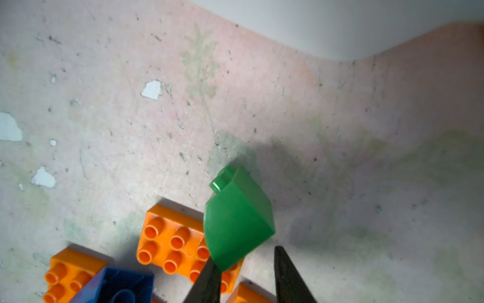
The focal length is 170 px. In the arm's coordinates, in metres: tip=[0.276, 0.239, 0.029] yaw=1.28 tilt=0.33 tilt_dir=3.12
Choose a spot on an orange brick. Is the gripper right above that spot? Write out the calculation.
Orange brick: pixel (170, 244)
Where the gripper would land: (245, 238)
Offset right in the image ~ -0.042 m
Offset up in the image ~ 0.004 m
Image right, in the arm's axes = (cos(yaw), sin(yaw)) = (cos(1.28), sin(1.28)) = (0.287, 0.958)
Image up, in the arm's axes = (-sin(yaw), cos(yaw)) = (-0.958, 0.287)
Move = offset right * image right + offset up * image up = -0.042 * (0.287, 0.958) + 0.004 * (-0.958, 0.287) = (-0.016, -0.039) m
Target = tip + move = (0.276, 0.239) + (-0.016, -0.039) = (0.260, 0.200) m
Length of the move = sqrt((-0.016)**2 + (-0.039)**2) = 0.042 m
Lined up (within 0.02 m)? 0.042 >= 0.02, so no
